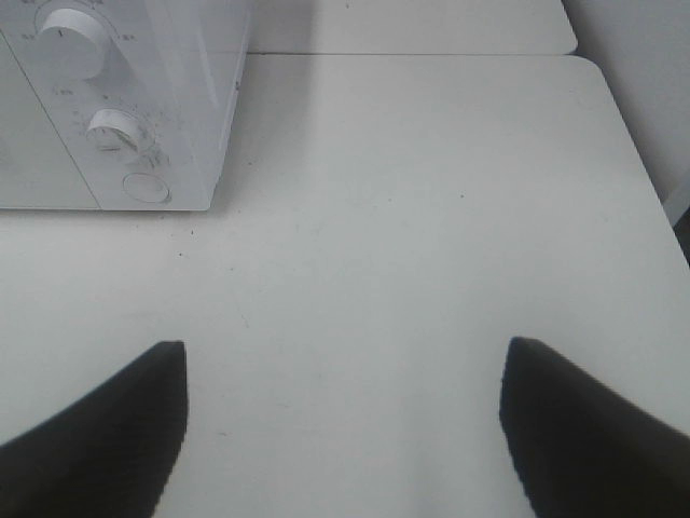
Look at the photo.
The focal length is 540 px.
After flipping this image so left swaps with right, is the white dial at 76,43 on the right or left? right
Is the claim 'the microwave at 119,89 is not on the right side of the photo' correct? yes
With the picture turned half a revolution, where would the gripper lie relative to the white dial, left or right? left
Suppose I mirror this picture across its horizontal axis. Would the microwave at 119,89 then appear on the right or left? left
